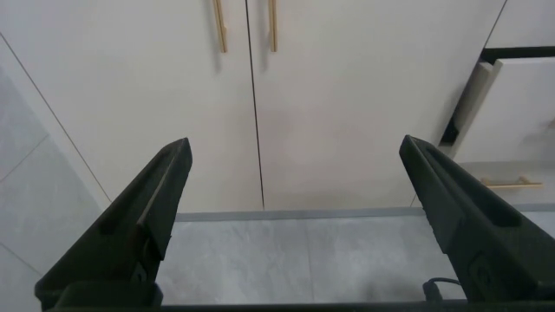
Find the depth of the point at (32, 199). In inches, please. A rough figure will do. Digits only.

21

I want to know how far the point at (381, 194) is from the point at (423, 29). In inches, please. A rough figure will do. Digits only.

17

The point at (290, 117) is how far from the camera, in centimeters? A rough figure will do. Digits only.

59

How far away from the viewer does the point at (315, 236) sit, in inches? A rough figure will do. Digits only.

34

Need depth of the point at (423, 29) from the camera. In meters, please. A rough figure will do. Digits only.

0.47

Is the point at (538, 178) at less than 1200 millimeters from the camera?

Yes.

